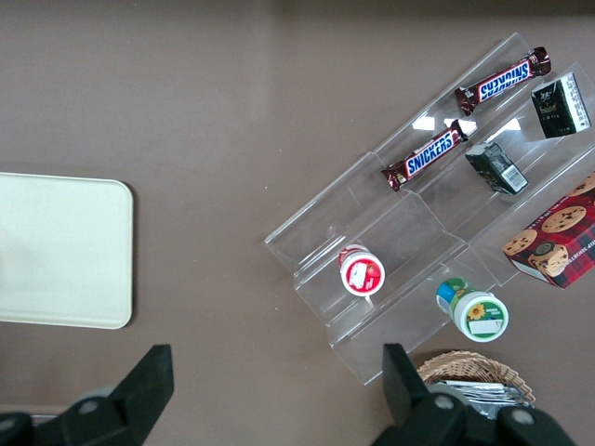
Say whether the point at 342,196 is located less than 50 inches from the camera that shot this.
Answer:
Yes
Where along the depth axis is the point at 101,272, counting from the camera? (in inches)
Answer:
24.4
Straight-line distance, the point at 199,206 to the point at 364,300? (in inches)
Answer:
11.9
Looking at this photo, what's the depth of the point at 253,368? (in inches)
Answer:
25.0
Depth of the point at 199,206 from the viewer? (in inches)
Answer:
23.7
